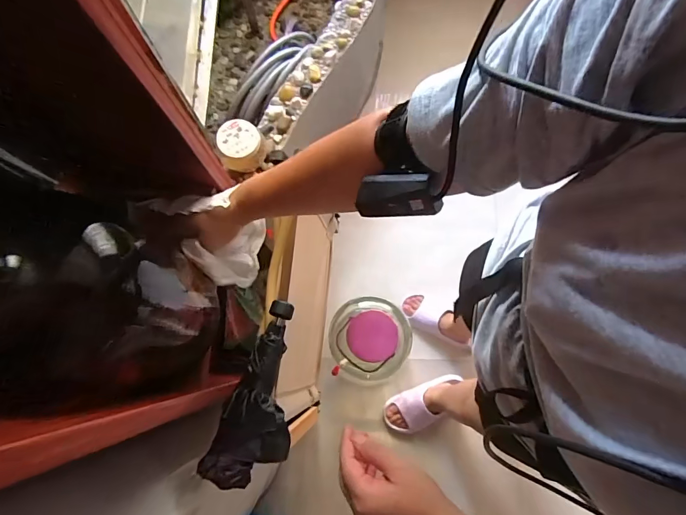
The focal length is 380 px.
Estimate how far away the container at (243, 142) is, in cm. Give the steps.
Endpoints: (239, 118), (239, 172)
Actual size ≈ 12.8 cm
Size in pixels = 172 - 118 = 54 px
Distance from the camera = focal length * actual size / size in pixels = 380 * 12.8 / 54 = 90.1 cm
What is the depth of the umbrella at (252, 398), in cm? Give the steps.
Endpoints: (293, 307), (214, 485)
Actual size ≈ 28.5 cm
Size in pixels = sqrt((293 - 214)^2 + (485 - 307)^2) = 195 px
Distance from the camera = focal length * actual size / size in pixels = 380 * 28.5 / 195 = 55.5 cm
